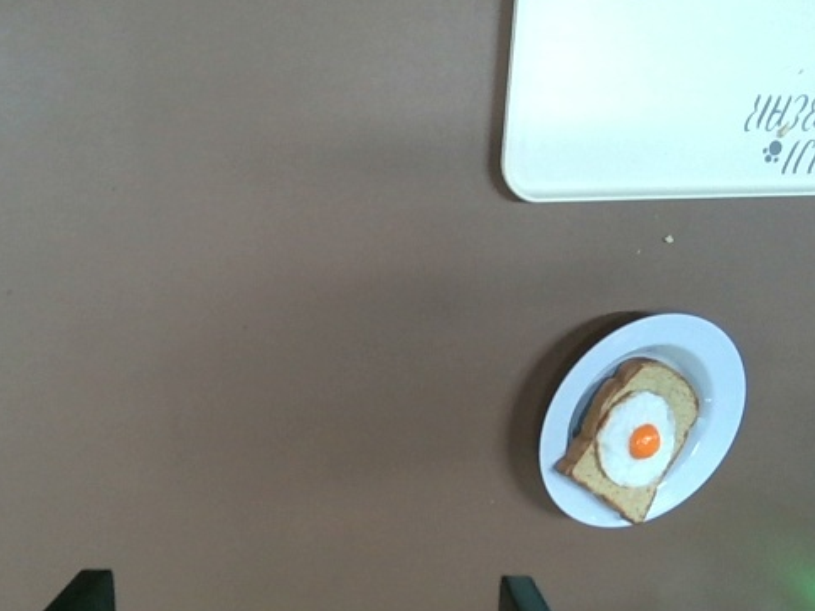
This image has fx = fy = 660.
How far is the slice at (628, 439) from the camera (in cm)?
60.7
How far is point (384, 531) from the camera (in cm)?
61.7
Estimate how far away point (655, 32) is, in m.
0.512
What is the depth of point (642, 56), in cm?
51.5
